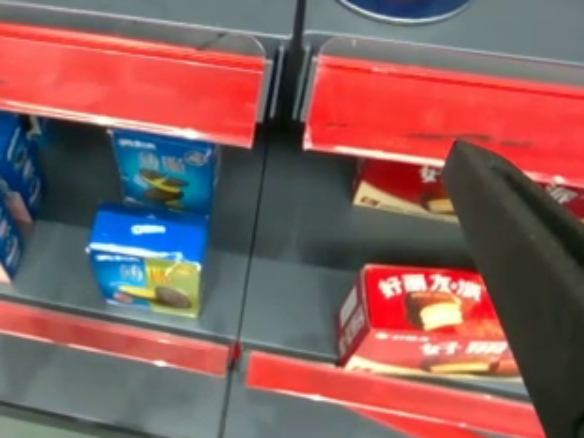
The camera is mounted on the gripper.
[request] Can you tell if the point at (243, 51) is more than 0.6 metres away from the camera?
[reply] No.
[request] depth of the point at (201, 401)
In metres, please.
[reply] Around 0.970 metres.
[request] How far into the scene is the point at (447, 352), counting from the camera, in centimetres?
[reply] Around 58.3 centimetres.
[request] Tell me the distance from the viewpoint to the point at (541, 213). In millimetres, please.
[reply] Around 109 millimetres.
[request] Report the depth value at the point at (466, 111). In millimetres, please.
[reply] Around 287 millimetres.
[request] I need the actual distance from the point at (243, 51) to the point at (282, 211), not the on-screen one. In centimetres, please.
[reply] Around 44.4 centimetres.
